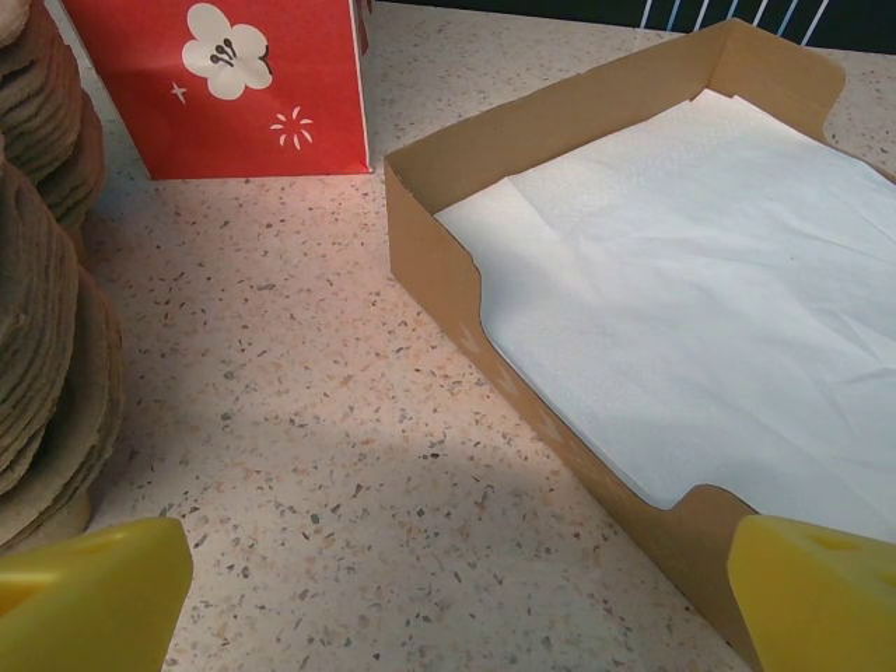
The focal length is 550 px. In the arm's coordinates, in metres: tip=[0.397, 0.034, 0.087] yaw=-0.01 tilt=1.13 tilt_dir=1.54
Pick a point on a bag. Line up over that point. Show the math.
Bag: pixel (226, 87)
Going straight down, the gripper lands at: (445, 635)
Gap right in the picture ≈ -0.097 m
Gap up in the picture ≈ 0.202 m
Picture right, in the arm's axes = (cos(yaw), sin(yaw)) = (cos(-0.01), sin(-0.01)) = (1.000, -0.010)
Picture up, in the arm's axes = (-sin(yaw), cos(yaw)) = (0.010, 1.000)
Move = gap right · picture right + gap up · picture up = -0.097 · (1.000, -0.010) + 0.202 · (0.010, 1.000) = (-0.095, 0.203) m
Goal = tip + move = (0.397, 0.034) + (-0.095, 0.203) = (0.302, 0.237) m
Length of the move = √((-0.095)² + 0.203²) = 0.224 m
Lined up already (within 0.02 m)? 0.224 ≥ 0.02, so no
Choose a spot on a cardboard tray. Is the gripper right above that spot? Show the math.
Cardboard tray: pixel (732, 59)
Going straight down, the gripper lands at: (445, 635)
Gap right in the picture ≈ 0.142 m
Gap up in the picture ≈ 0.249 m
Picture right, in the arm's axes = (cos(yaw), sin(yaw)) = (cos(-0.01), sin(-0.01)) = (1.000, -0.010)
Picture up, in the arm's axes = (-sin(yaw), cos(yaw)) = (0.010, 1.000)
Move = gap right · picture right + gap up · picture up = 0.142 · (1.000, -0.010) + 0.249 · (0.010, 1.000) = (0.144, 0.248) m
Goal = tip + move = (0.397, 0.034) + (0.144, 0.248) = (0.541, 0.282) m
Length of the move = √(0.144² + 0.248²) = 0.287 m
Lined up (within 0.02 m)? 0.287 ≥ 0.02, so no
